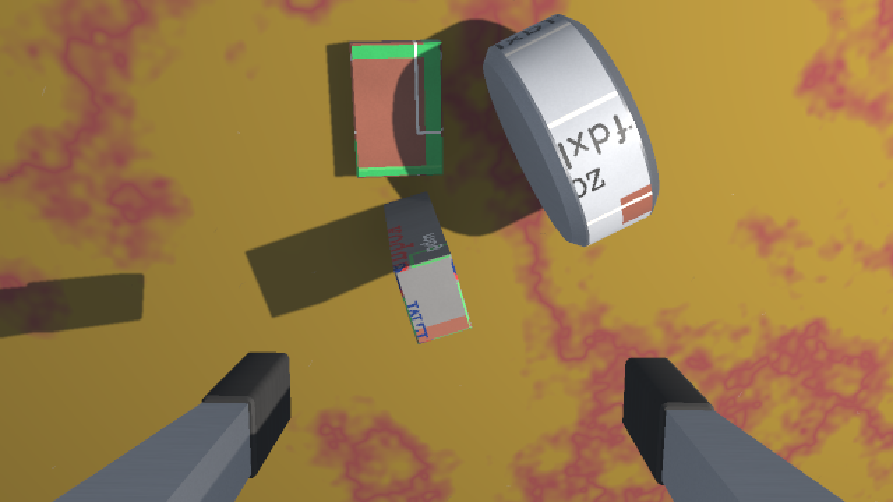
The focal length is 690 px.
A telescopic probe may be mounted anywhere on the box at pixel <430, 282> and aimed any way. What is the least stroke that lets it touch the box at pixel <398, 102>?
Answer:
approximately 11 millimetres
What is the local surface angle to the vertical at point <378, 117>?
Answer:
approximately 90 deg
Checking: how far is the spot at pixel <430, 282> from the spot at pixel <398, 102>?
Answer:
approximately 85 millimetres
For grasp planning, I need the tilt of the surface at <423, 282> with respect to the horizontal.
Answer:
approximately 0 deg
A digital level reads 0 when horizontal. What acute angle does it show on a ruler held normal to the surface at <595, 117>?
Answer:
approximately 73 deg
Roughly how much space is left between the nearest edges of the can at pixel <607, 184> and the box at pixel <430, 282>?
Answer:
approximately 42 millimetres
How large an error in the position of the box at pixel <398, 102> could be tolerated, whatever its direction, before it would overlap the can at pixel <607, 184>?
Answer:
approximately 17 millimetres
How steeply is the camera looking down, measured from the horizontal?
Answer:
approximately 68 deg
